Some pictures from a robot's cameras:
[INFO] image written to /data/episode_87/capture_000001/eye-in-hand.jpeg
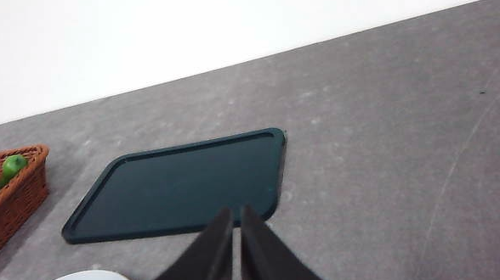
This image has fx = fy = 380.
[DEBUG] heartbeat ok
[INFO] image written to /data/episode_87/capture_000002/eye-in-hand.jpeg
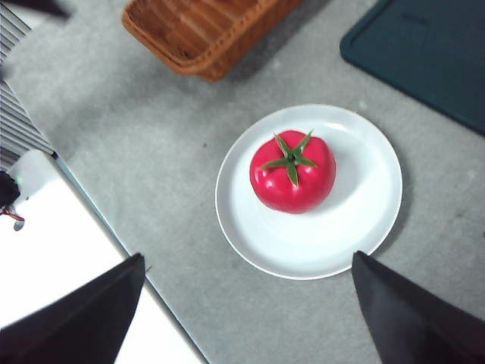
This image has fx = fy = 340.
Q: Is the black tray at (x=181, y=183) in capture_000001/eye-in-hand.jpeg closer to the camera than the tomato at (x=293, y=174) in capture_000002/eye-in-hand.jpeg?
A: no
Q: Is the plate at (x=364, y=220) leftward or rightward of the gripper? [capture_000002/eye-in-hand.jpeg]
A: right
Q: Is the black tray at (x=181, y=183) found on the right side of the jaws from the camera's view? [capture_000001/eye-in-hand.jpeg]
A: no
